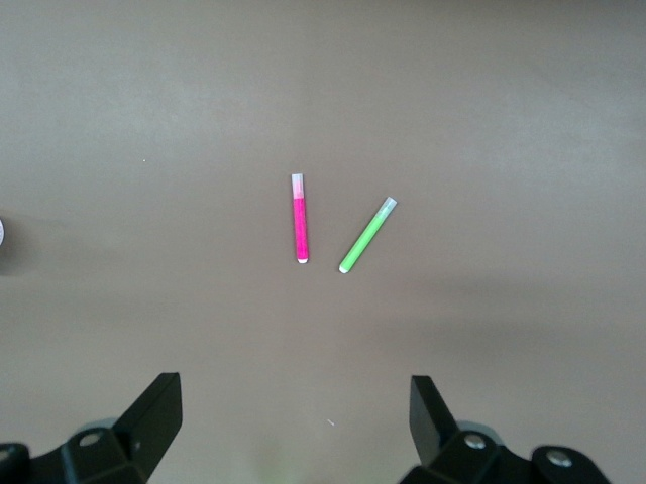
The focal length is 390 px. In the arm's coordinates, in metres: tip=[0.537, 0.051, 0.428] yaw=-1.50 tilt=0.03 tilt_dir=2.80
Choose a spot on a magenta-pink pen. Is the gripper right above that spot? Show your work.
Magenta-pink pen: at (300, 218)
Where the gripper would land: (319, 241)
Error right in the image ≈ -0.027 m
Error up in the image ≈ 0.037 m
Image right, in the arm's axes = (cos(yaw), sin(yaw)) = (cos(-1.50), sin(-1.50)) = (0.071, -0.997)
Image up, in the arm's axes = (-sin(yaw), cos(yaw)) = (0.997, 0.071)
Move = error right × image right + error up × image up = -0.027 × (0.071, -0.997) + 0.037 × (0.997, 0.071) = (0.035, 0.030) m
Target = tip + move = (0.537, 0.051) + (0.035, 0.030) = (0.572, 0.081) m
Length of the move = √(0.035² + 0.030²) = 0.046 m
Lined up (within 0.02 m)? 0.046 ≥ 0.02, so no
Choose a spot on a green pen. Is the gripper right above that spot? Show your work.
Green pen: at (366, 235)
Where the gripper would land: (319, 241)
Error right in the image ≈ 0.071 m
Error up in the image ≈ 0.010 m
Image right, in the arm's axes = (cos(yaw), sin(yaw)) = (cos(-1.50), sin(-1.50)) = (0.071, -0.997)
Image up, in the arm's axes = (-sin(yaw), cos(yaw)) = (0.997, 0.071)
Move = error right × image right + error up × image up = 0.071 × (0.071, -0.997) + 0.010 × (0.997, 0.071) = (0.015, -0.070) m
Target = tip + move = (0.537, 0.051) + (0.015, -0.070) = (0.552, -0.019) m
Length of the move = √(0.015² + (-0.070)²) = 0.072 m
Lined up (within 0.02 m)? 0.072 ≥ 0.02, so no
